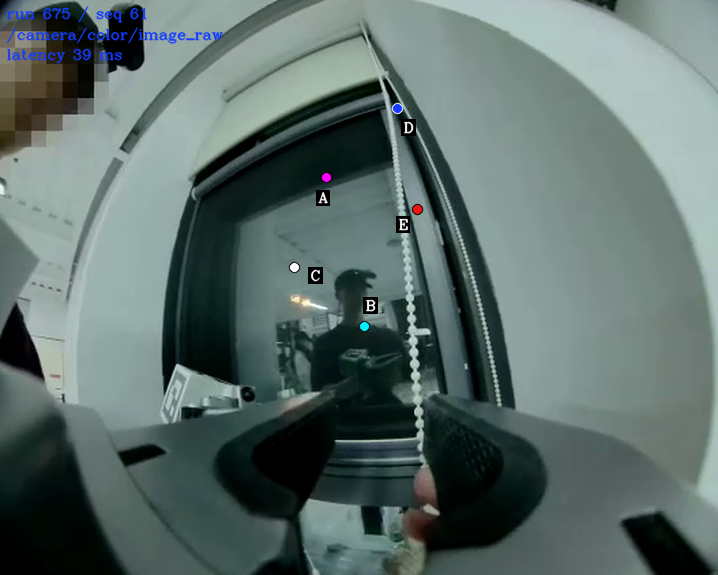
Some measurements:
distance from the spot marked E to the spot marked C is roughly 27.0cm
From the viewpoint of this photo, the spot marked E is 33.9cm away.
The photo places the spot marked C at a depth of 42.6cm.
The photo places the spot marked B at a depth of 35.5cm.
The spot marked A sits 45.2cm from the camera.
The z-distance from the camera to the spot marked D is 42.4cm.
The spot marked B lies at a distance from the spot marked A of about 35.1cm.
